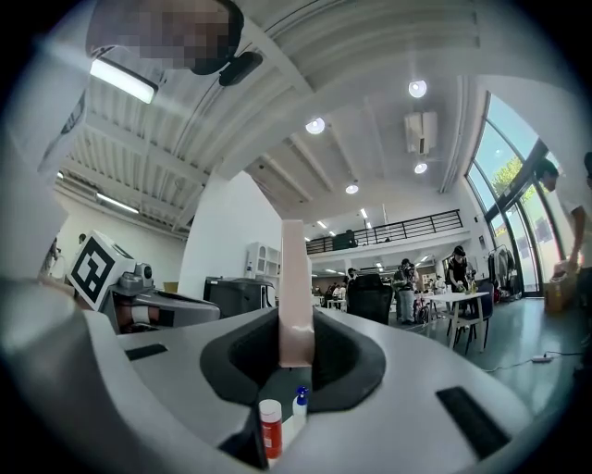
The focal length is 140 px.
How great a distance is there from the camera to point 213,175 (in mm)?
1589

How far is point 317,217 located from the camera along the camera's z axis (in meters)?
7.116

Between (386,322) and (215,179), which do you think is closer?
(386,322)

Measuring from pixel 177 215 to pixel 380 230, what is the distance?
276.95 inches

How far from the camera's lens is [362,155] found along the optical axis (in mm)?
4744

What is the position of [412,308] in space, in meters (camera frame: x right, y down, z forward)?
(2.721, 1.676, 2.567)

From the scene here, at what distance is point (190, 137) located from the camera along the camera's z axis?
3.988ft

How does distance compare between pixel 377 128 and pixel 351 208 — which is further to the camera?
pixel 351 208

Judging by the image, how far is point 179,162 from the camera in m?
1.493

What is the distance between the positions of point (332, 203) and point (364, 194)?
162.4 cm

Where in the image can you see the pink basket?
(296, 279)

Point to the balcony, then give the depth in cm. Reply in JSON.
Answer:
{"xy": [398, 232], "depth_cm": 498.7}

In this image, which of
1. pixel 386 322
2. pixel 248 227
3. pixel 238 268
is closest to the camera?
pixel 386 322

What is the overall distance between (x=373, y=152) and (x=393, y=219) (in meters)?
2.880

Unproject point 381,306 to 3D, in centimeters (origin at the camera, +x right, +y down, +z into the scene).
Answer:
(84.9, 69.5, 121.1)

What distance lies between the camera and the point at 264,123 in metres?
1.091

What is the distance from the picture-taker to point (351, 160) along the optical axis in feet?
16.553

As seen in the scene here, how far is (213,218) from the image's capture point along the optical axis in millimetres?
1507

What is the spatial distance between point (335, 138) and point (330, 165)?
1.385 metres
